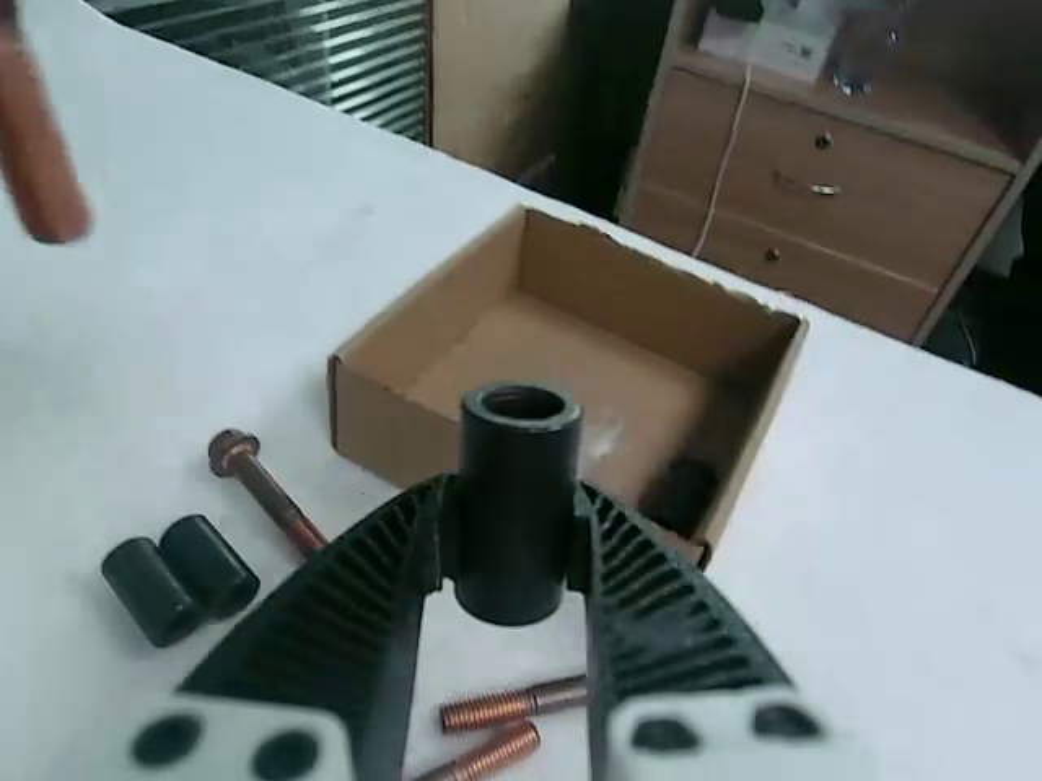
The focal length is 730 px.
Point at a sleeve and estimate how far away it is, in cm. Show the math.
Location: (518, 487)
Edges: (495, 623), (530, 387)
Span in pixels = sqrt((530 - 495)**2 + (623 - 387)**2) = 239 px
True span ~ 4.2 cm
Distance = focal length * true span / span in pixels = 730 * 4.2 / 239 = 12.8 cm
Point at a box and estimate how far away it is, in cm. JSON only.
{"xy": [398, 409], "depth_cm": 27.3}
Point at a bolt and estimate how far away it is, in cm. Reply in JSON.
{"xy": [269, 487], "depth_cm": 27.4}
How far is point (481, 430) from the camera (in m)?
0.12
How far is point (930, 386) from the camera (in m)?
0.40
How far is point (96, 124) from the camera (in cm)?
46.0
